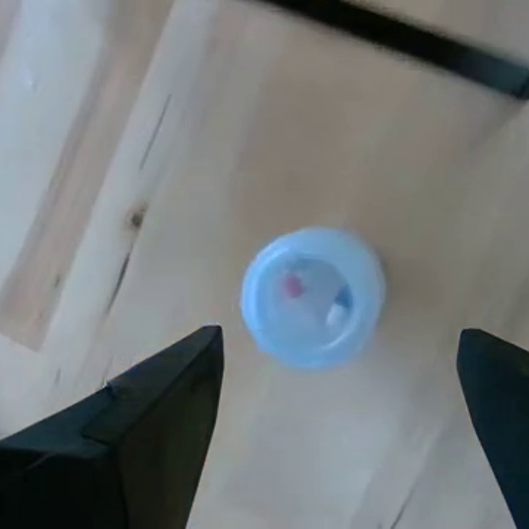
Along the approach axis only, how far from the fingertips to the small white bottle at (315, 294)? 54 mm
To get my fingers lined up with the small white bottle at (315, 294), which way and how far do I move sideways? left by 8 mm
